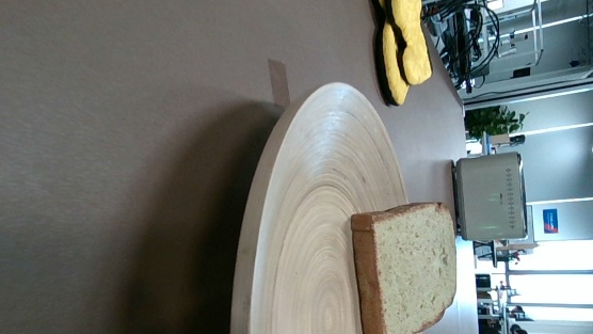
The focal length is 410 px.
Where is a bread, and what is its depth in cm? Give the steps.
Position in the image: (405, 249)
Edge pixels: (400, 207), (414, 333)
Span in the image = √((414 − 400)² + (333 − 207)²) = 127 px
Physical span ≈ 10.8 cm
Depth = focal length × physical span ÷ span in the image = 410 × 10.8 ÷ 127 = 34.9 cm
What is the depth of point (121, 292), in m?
0.14
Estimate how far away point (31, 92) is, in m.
0.12
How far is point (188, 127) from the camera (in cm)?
18.2
